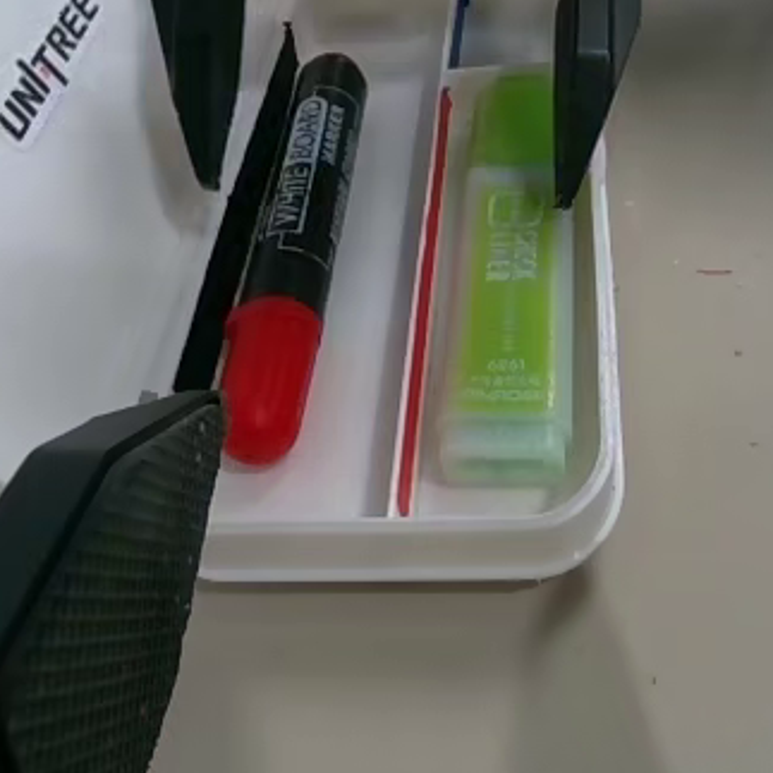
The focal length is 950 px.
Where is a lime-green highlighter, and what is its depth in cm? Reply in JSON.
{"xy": [510, 274], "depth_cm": 18.8}
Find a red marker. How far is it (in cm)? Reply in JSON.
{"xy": [283, 250], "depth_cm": 19.9}
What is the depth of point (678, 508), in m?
0.169
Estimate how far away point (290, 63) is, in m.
0.260
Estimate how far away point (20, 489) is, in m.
0.071
